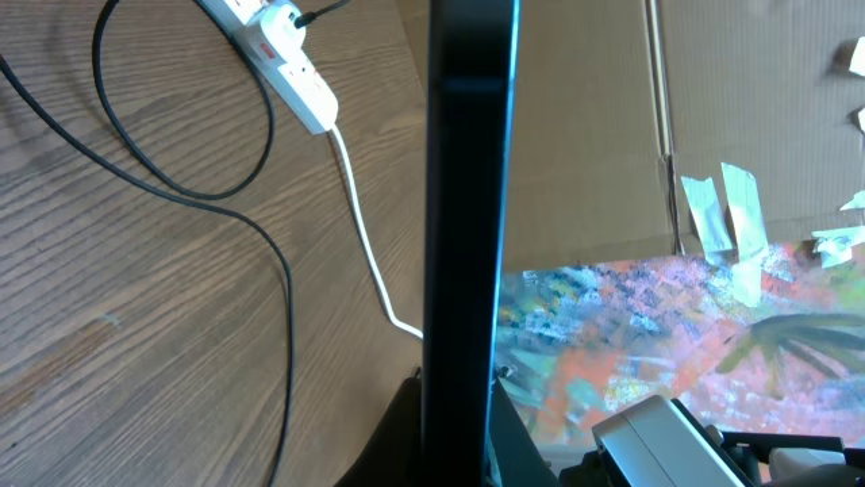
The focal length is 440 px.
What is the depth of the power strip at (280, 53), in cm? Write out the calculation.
True size ~ 6.3 cm
Edge pixels: (260, 70), (305, 33)
Size in pixels = sqrt((305 - 260)**2 + (70 - 33)**2) = 58 px
Depth = focal length * true size / size in pixels = 440 * 6.3 / 58 = 47.8 cm
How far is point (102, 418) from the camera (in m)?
0.303
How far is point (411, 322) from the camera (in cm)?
72.8
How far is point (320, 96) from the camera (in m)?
0.538
